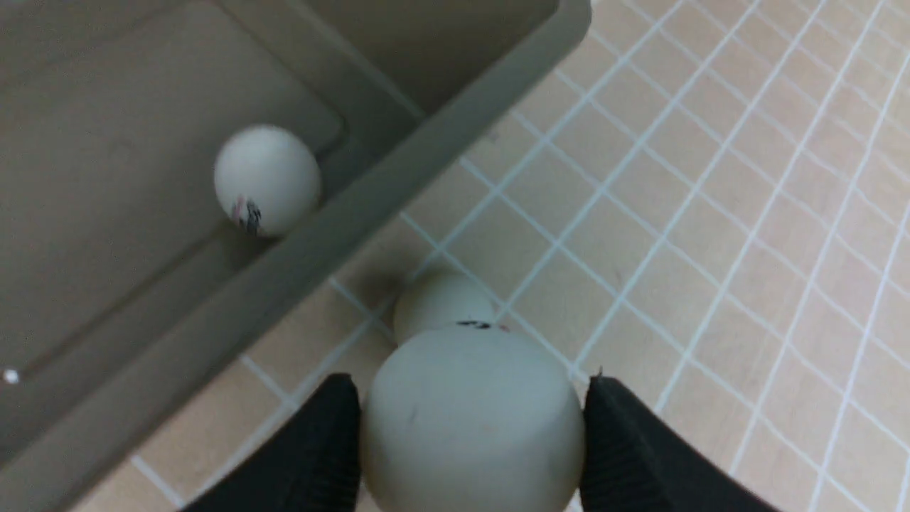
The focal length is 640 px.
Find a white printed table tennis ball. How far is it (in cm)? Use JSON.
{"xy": [266, 168], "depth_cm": 24.0}
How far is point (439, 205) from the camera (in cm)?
30.6
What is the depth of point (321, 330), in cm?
25.9
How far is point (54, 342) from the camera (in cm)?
22.5
